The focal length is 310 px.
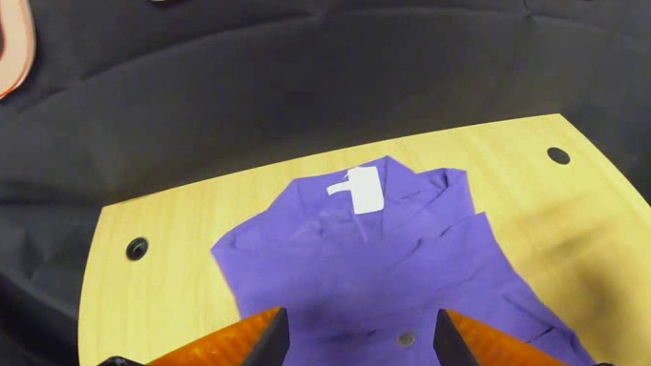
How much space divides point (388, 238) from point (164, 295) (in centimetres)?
38.4

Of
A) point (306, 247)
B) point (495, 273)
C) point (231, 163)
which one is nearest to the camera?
point (495, 273)

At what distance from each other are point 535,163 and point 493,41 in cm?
29.9

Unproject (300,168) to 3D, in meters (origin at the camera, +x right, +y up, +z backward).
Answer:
(-0.049, 0.032, -0.584)

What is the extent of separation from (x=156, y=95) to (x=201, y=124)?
95 mm

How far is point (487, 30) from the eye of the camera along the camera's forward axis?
35.6 cm

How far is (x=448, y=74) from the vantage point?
17.40 inches

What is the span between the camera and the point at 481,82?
47.6 cm

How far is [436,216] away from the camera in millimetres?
449

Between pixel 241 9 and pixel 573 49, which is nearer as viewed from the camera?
pixel 241 9

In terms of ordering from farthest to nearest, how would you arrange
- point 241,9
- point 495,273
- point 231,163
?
point 231,163, point 495,273, point 241,9

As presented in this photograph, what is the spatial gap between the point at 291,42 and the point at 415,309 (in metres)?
0.416

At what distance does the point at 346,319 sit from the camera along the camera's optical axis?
0.356m

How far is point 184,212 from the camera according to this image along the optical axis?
55.3cm

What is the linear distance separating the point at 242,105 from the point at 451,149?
0.407 m

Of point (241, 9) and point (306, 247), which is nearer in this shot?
point (241, 9)

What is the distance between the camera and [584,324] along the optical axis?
0.901 feet

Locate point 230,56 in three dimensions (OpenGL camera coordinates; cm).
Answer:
(-12.3, 18.1, -34.3)

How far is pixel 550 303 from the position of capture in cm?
31.5

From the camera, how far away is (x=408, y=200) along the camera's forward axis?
0.486 meters

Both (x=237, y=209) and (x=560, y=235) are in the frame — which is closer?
(x=560, y=235)

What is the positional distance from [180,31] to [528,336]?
612mm

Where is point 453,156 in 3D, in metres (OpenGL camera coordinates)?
(0.250, 0.061, -0.559)
